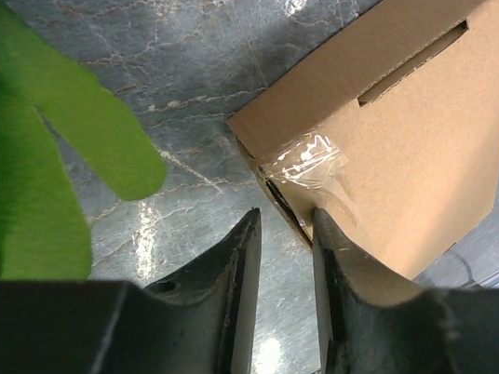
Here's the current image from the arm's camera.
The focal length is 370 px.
Operator: How far ahead of the fingertips, along the gripper's axis, is the box at [383, 131]? [mm]
Robot: 20 mm
Operator: Work out how far the leaf at [100, 126] is from the camera's viewpoint. [mm]
Robot: 114 mm
Operator: How far must the arm move sideways so the gripper is aligned with the leaf at [100, 126]? [mm]
Robot: 57 mm to the left
Operator: How should I move, left or right, to get my gripper in line with the box at [383, 131]?
Robot: right
